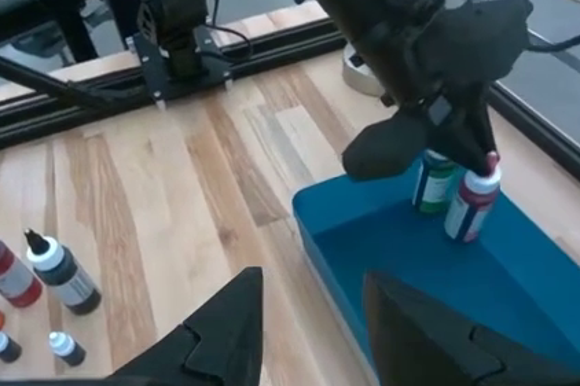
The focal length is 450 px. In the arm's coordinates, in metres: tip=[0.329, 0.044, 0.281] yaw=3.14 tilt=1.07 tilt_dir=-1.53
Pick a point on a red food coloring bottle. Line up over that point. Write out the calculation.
Red food coloring bottle: at (472, 202)
Where the gripper would land: below the picture
Gap right in the picture: about 0.155 m
Gap up in the picture: about 0.209 m
Picture right, in the arm's axes = (cos(yaw), sin(yaw)) = (cos(3.14), sin(3.14)) = (-1.000, 0.002)
Picture up, in the arm's axes = (-sin(yaw), cos(yaw)) = (-0.002, -1.000)
Move = gap right * picture right + gap up * picture up = 0.155 * (-1.000, 0.002) + 0.209 * (-0.002, -1.000) = (-0.155, -0.209) m
Target = tip + move = (0.329, 0.044) + (-0.155, -0.209) = (0.174, -0.165) m
Length of the move = sqrt((-0.155)^2 + (-0.209)^2) = 0.260 m
Already lined up (within 0.02 m)? 0.260 >= 0.02, so no
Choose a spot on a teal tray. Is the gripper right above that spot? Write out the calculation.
Teal tray: at (544, 302)
Where the gripper would land: below the picture
Gap right in the picture: about 0.218 m
Gap up in the picture: about 0.141 m
Picture right, in the arm's axes = (cos(yaw), sin(yaw)) = (cos(3.14), sin(3.14)) = (-1.000, 0.002)
Picture up, in the arm's axes = (-sin(yaw), cos(yaw)) = (-0.002, -1.000)
Move = gap right * picture right + gap up * picture up = 0.218 * (-1.000, 0.002) + 0.141 * (-0.002, -1.000) = (-0.218, -0.141) m
Target = tip + move = (0.329, 0.044) + (-0.218, -0.141) = (0.111, -0.097) m
Length of the move = sqrt((-0.218)^2 + (-0.141)^2) = 0.260 m
Lined up (within 0.02 m)? 0.260 >= 0.02, so no
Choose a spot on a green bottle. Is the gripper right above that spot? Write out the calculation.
Green bottle: at (433, 184)
Where the gripper would land: below the picture
Gap right in the picture: about 0.137 m
Gap up in the picture: about 0.258 m
Picture right, in the arm's axes = (cos(yaw), sin(yaw)) = (cos(3.14), sin(3.14)) = (-1.000, 0.002)
Picture up, in the arm's axes = (-sin(yaw), cos(yaw)) = (-0.002, -1.000)
Move = gap right * picture right + gap up * picture up = 0.137 * (-1.000, 0.002) + 0.258 * (-0.002, -1.000) = (-0.138, -0.258) m
Target = tip + move = (0.329, 0.044) + (-0.138, -0.258) = (0.191, -0.214) m
Length of the move = sqrt((-0.138)^2 + (-0.258)^2) = 0.293 m
Lined up (within 0.02 m)? 0.293 >= 0.02, so no
